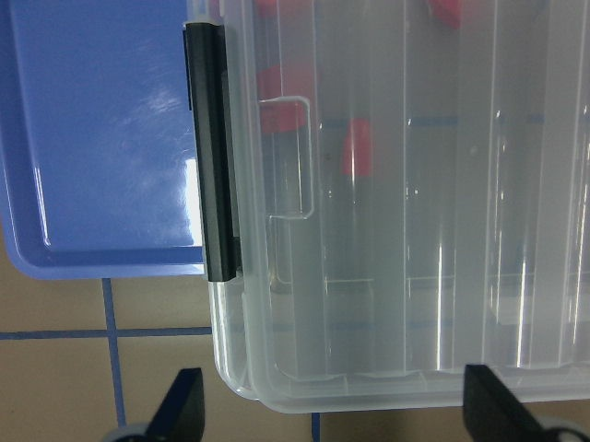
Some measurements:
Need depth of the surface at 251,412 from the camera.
0.530 m

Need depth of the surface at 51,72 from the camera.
0.445 m

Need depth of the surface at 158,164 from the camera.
0.466 m

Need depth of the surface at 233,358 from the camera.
0.323 m

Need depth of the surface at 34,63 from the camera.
0.443 m

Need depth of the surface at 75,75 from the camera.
0.446 m

